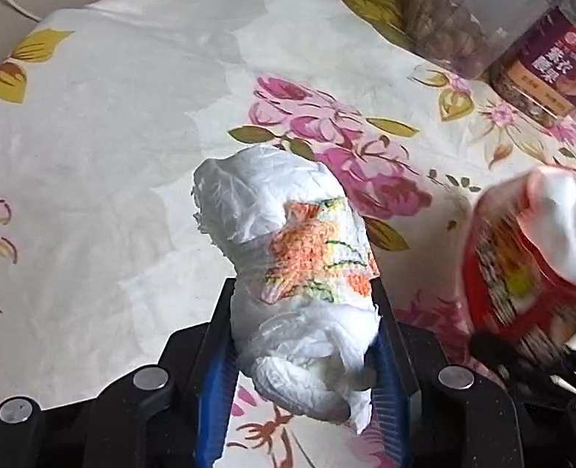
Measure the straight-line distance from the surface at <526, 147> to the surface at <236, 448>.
0.36m.
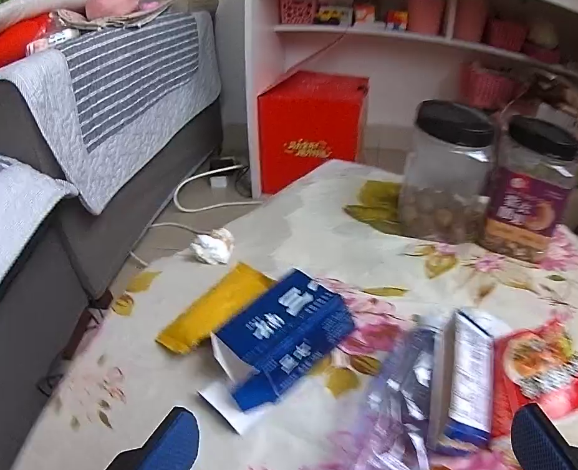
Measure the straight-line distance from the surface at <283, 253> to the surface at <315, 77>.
0.81m.
